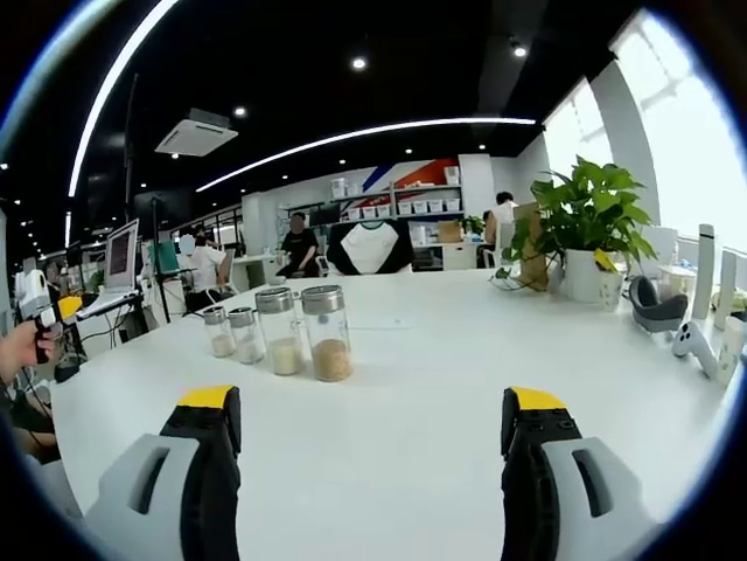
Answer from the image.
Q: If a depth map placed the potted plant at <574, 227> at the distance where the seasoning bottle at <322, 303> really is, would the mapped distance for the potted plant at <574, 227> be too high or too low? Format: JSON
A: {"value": "too low"}
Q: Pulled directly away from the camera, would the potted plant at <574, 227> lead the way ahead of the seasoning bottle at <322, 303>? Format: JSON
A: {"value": "yes"}
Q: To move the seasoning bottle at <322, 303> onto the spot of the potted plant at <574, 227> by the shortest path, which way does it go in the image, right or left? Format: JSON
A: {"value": "right"}
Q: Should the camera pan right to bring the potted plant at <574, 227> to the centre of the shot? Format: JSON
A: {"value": "yes"}
